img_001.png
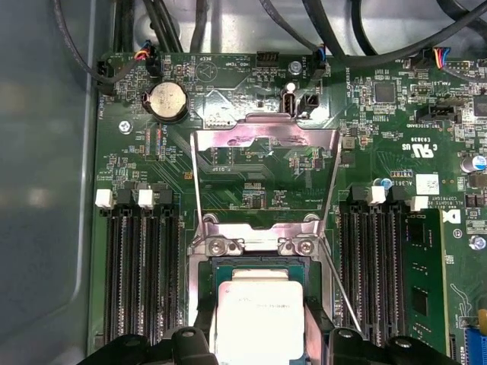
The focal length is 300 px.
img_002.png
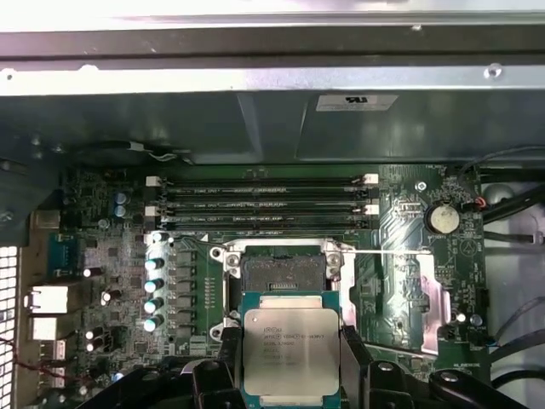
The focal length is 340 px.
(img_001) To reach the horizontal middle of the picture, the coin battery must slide right.
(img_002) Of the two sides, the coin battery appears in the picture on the right.
